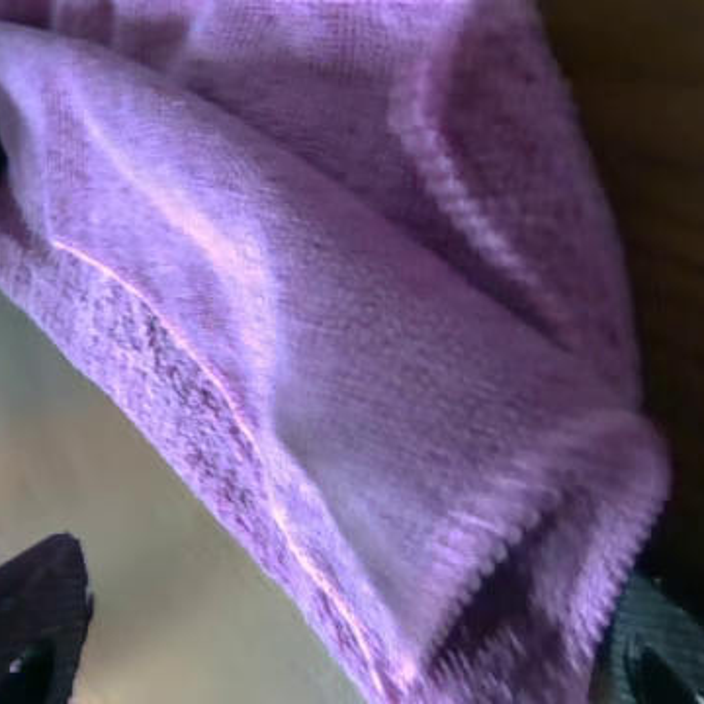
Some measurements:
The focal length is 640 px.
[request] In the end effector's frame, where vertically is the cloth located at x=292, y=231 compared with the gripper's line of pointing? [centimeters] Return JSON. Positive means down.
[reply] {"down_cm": -4.6}
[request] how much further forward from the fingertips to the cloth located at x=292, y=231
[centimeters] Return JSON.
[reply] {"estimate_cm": 2.6}
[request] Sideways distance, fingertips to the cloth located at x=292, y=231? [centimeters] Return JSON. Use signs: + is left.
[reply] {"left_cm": 0.6}
